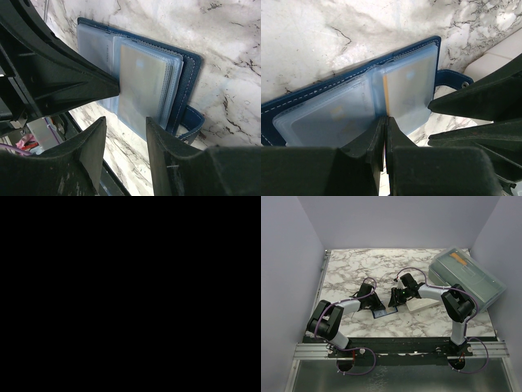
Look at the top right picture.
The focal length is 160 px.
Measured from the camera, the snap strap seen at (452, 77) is 182 mm away.
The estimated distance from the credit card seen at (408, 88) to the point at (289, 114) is 92 mm.
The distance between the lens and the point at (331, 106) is 103 mm.
